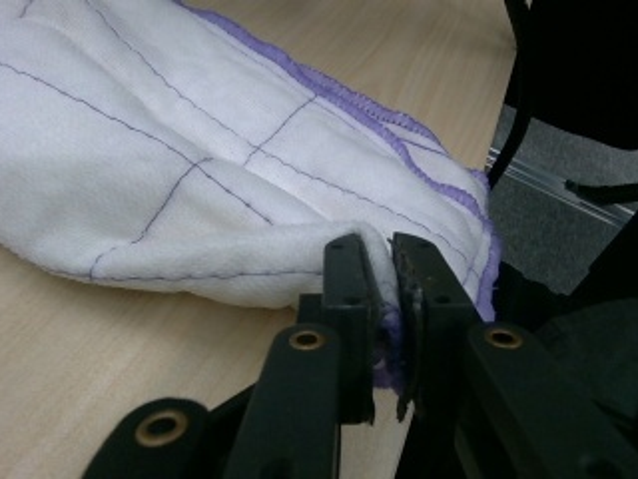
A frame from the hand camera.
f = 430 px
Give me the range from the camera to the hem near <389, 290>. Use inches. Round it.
4 inches
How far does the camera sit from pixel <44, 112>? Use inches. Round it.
4 inches
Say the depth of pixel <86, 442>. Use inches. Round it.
4 inches
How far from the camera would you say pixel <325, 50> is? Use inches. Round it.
8 inches
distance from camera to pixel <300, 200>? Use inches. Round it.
5 inches
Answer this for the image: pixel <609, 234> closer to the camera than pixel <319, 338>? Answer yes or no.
No
